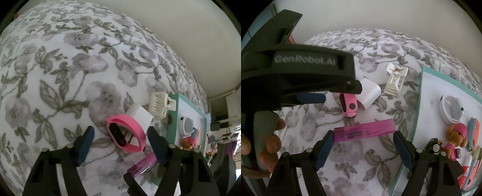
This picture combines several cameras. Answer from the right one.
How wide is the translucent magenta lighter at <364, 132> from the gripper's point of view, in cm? 1.9 cm
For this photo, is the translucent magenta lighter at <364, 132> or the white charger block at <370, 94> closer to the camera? The translucent magenta lighter
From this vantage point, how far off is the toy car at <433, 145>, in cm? 8.6 cm
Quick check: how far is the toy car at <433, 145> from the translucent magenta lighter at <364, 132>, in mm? 93 mm
